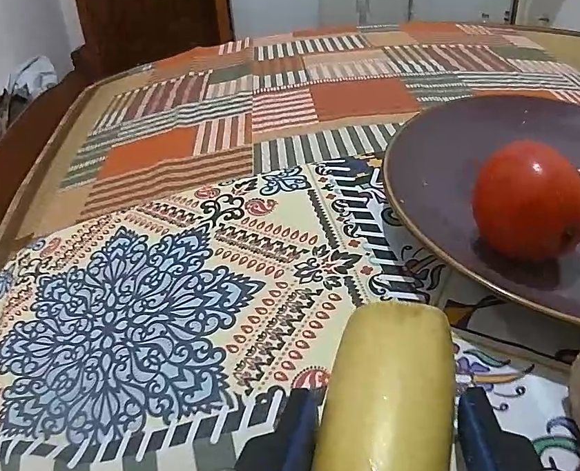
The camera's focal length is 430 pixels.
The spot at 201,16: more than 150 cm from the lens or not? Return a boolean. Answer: True
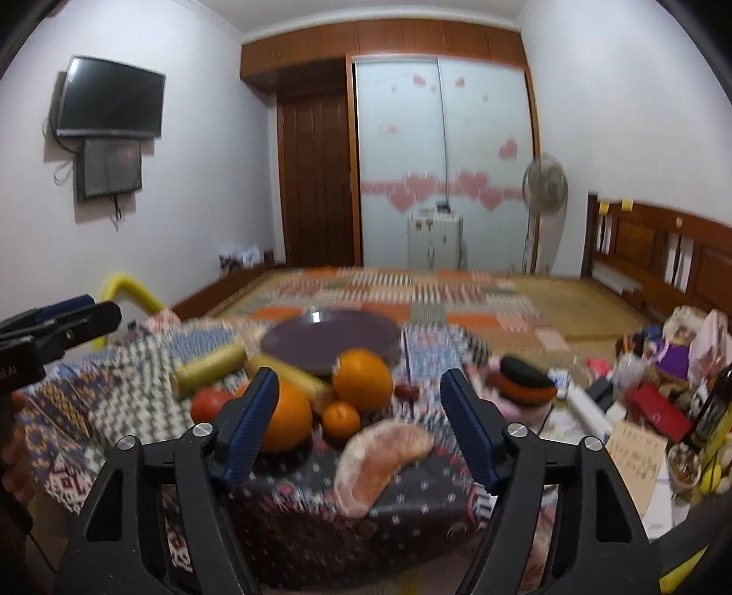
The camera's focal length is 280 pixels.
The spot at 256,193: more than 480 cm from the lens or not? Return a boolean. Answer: False
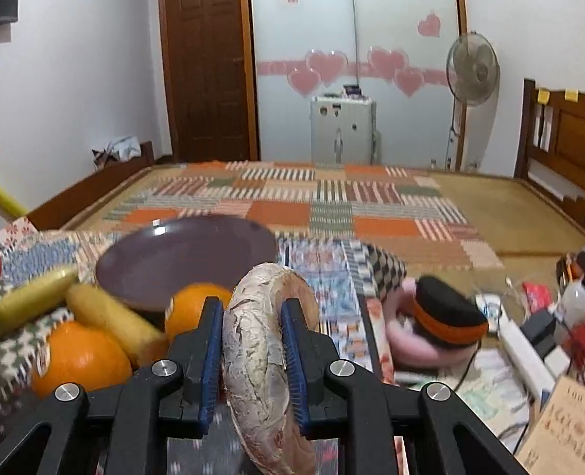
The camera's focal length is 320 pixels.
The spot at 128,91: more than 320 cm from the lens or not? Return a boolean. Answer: False
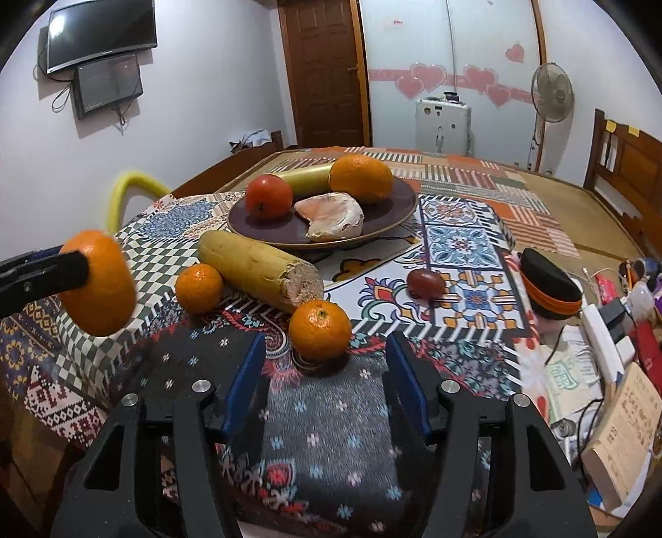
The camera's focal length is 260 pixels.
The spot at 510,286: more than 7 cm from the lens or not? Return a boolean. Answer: True
